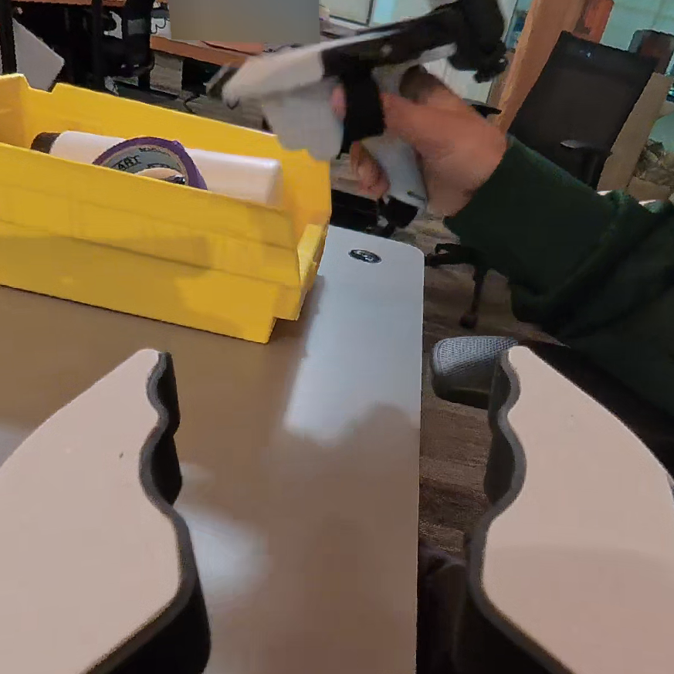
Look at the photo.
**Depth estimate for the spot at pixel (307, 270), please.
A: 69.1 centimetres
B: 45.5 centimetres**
B

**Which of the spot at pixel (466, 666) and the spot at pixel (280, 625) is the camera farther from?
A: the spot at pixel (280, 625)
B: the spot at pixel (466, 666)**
A

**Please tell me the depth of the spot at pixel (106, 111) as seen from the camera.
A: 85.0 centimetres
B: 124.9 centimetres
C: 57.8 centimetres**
C

